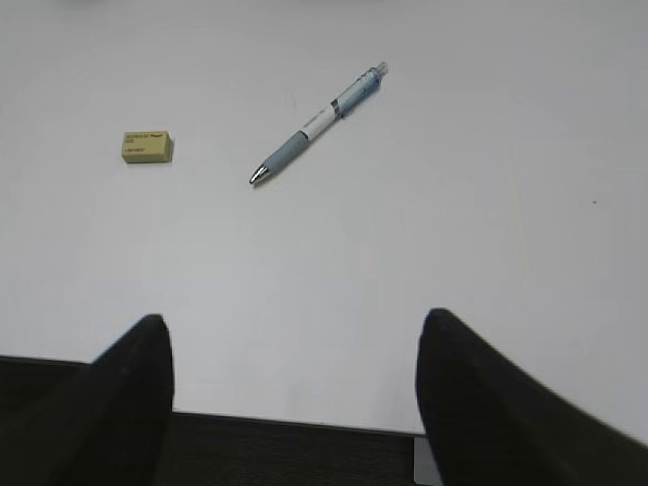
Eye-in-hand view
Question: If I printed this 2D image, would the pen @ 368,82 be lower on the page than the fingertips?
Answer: No.

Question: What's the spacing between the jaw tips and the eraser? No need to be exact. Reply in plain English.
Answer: The gap between the jaw tips and the eraser is about 30 cm.

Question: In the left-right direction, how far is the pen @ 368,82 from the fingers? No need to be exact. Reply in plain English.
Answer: Measured sideways from the fingers, the position of the pen @ 368,82 is 6 cm to the right.

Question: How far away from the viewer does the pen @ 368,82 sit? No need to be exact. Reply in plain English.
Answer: The z-distance from the camera to the pen @ 368,82 is 40 cm.

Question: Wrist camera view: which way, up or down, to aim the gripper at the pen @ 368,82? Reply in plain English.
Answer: To be aimed dead at the pen @ 368,82, I should move in my camera view up.

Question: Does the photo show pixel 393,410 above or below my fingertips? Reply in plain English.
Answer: In the photo, pixel 393,410 is below the fingertips.

